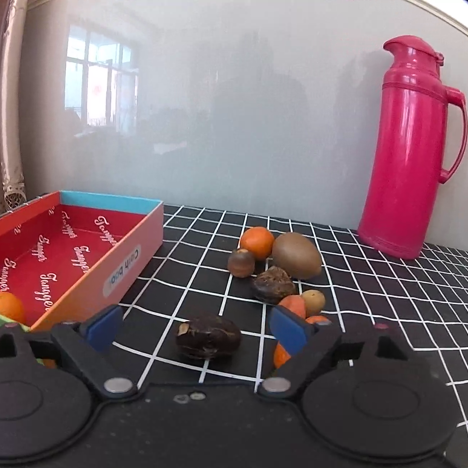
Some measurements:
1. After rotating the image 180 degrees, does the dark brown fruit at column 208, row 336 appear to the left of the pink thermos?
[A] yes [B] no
B
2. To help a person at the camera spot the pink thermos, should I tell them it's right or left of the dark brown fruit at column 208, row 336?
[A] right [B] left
A
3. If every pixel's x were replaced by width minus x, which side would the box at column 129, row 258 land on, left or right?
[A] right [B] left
A
